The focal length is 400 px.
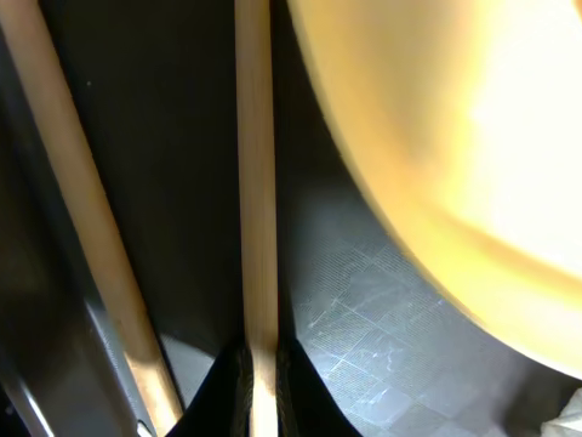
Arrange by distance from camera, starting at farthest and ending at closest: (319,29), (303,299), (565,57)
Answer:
(303,299)
(565,57)
(319,29)

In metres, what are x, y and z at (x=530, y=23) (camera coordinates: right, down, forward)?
(0.038, -0.031, 0.067)

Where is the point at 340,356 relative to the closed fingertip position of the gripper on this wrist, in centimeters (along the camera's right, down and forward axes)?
(2.1, 0.0, 0.2)

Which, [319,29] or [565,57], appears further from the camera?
[565,57]

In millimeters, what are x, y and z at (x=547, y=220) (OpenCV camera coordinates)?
(49, 0, 80)

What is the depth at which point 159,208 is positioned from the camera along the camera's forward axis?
0.076 metres

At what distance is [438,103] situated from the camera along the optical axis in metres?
0.068

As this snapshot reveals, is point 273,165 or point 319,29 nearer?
point 319,29

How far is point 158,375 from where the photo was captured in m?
0.088

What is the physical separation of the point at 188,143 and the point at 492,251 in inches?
2.41

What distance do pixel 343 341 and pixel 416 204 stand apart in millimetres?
42

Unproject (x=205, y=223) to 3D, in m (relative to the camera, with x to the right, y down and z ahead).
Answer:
(-0.017, 0.001, 0.078)

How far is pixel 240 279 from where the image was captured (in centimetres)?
8.4

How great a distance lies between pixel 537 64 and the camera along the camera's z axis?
0.225ft

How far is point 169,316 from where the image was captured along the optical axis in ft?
0.286

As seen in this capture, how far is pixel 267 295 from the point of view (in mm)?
84

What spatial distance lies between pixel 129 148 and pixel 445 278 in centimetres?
6.1

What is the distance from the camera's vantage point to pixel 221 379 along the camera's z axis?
0.230ft

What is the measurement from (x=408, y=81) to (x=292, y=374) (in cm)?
5.5

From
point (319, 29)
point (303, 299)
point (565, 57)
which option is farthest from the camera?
point (303, 299)

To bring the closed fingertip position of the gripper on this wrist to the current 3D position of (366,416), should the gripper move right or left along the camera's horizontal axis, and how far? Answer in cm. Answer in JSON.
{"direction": "right", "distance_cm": 2.9}

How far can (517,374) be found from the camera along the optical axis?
0.336 ft

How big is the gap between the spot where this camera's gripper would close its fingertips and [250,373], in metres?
0.008

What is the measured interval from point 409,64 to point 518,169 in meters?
0.029

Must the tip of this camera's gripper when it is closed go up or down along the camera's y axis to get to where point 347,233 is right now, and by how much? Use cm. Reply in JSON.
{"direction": "up", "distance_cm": 3.1}

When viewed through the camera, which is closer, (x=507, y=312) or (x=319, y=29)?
(x=319, y=29)
